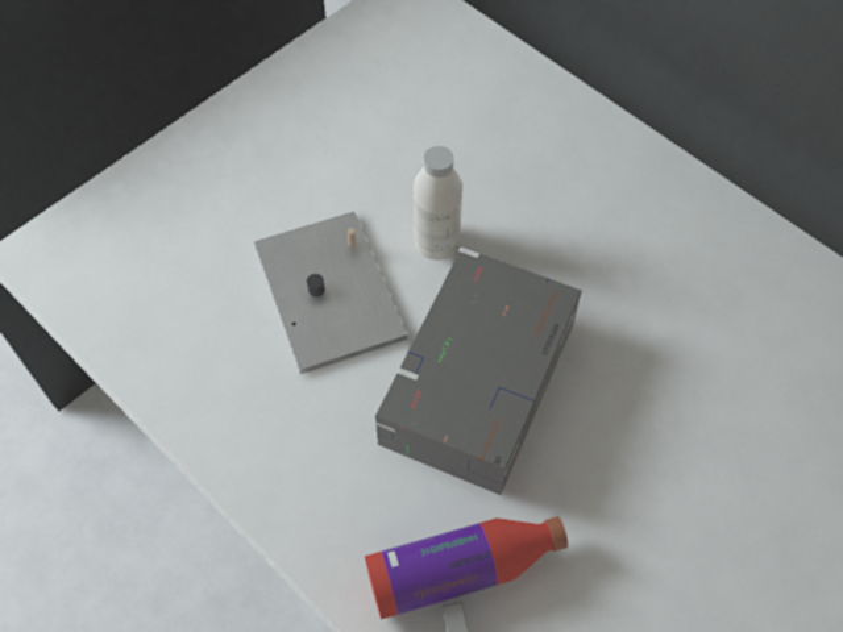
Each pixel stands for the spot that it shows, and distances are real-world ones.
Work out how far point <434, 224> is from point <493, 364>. about 18 cm
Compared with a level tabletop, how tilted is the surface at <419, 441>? about 89°
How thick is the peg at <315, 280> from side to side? about 2 cm
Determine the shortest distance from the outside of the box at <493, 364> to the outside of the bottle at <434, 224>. about 3 cm
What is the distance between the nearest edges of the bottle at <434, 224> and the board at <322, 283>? about 5 cm
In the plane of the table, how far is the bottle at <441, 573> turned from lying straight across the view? about 16°
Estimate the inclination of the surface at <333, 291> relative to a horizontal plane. about 0°
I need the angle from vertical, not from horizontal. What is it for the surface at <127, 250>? about 90°
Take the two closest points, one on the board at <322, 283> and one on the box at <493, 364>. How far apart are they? about 2 cm
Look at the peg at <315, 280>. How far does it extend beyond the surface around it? about 2 cm
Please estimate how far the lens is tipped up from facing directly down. about 31°
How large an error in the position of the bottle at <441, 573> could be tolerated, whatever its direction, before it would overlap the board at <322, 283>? about 21 cm
